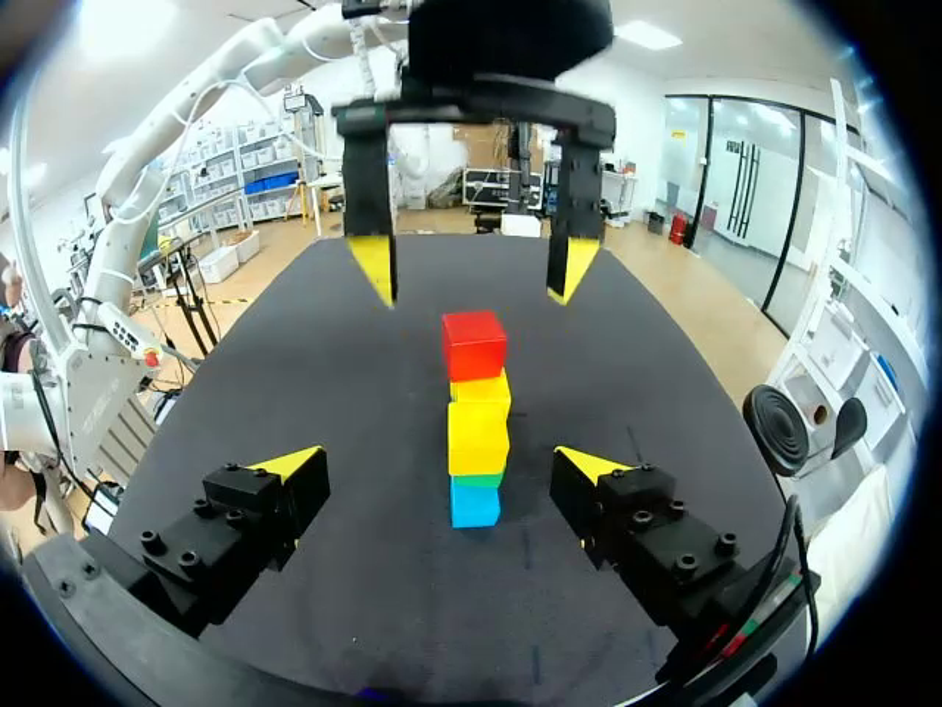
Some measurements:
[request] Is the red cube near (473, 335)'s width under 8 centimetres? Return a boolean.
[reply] true
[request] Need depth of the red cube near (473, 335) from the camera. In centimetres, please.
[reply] about 17.0 centimetres
